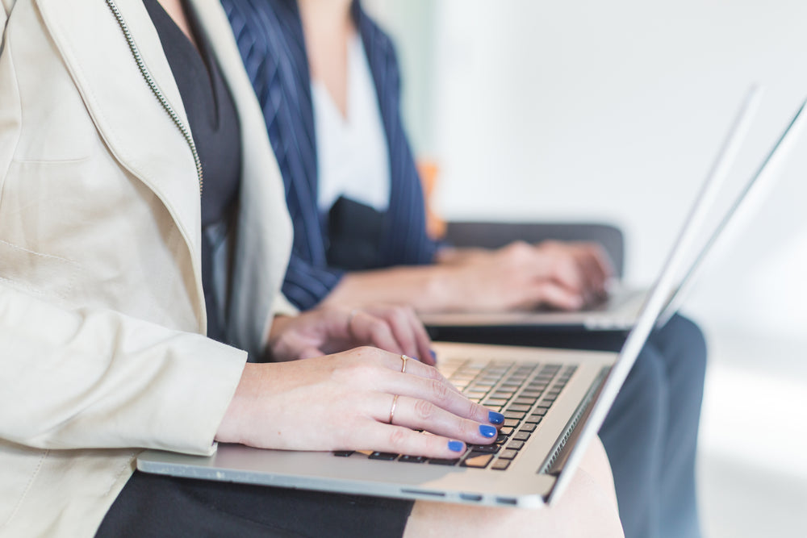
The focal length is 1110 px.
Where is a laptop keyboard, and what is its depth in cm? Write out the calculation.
Position in the image: (498, 396)
Opposite edges: (343, 456), (575, 367)
Span in the image = sqrt((575 - 343)^2 + (456 - 367)^2) = 248 px
Actual span: about 17.5 cm
Depth = focal length * actual span / span in the image = 1110 * 17.5 / 248 = 78.3 cm
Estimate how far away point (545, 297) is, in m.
1.113
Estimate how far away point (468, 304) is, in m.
1.124
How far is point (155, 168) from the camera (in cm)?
71.7
